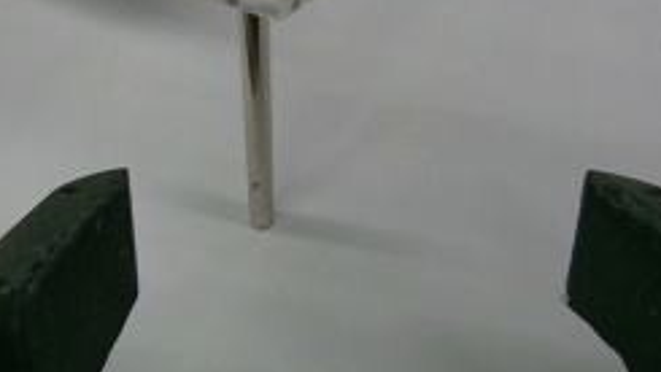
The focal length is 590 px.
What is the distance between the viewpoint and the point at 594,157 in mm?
159

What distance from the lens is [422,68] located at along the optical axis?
178 mm

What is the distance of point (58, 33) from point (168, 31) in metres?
0.037

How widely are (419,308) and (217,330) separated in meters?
0.045

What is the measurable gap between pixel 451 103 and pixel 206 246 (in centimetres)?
8.0

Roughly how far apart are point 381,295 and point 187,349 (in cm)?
4.5

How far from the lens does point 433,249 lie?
0.466 feet

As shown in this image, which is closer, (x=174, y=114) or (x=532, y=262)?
(x=532, y=262)

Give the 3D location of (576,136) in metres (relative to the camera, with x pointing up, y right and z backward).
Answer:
(0.014, 0.067, -0.163)

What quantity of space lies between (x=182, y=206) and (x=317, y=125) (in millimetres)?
44

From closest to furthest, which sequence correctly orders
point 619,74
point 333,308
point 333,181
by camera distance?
1. point 333,308
2. point 333,181
3. point 619,74

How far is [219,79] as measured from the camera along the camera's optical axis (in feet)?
0.575

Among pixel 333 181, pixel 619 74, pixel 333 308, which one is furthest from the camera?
pixel 619 74

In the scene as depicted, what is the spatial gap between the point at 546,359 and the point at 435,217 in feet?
0.133

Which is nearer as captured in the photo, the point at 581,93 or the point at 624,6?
the point at 581,93

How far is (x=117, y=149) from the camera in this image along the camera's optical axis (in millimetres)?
159

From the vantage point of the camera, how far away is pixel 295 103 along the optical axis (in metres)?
0.170

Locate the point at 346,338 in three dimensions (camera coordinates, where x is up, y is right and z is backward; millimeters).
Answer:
(-33, 3, -129)

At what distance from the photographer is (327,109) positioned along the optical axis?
0.168 m

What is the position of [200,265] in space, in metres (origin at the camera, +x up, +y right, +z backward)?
(-0.019, -0.031, -0.139)

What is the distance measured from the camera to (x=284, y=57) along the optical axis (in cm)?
18.0

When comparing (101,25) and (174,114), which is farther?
(101,25)

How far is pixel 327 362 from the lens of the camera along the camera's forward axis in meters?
0.126
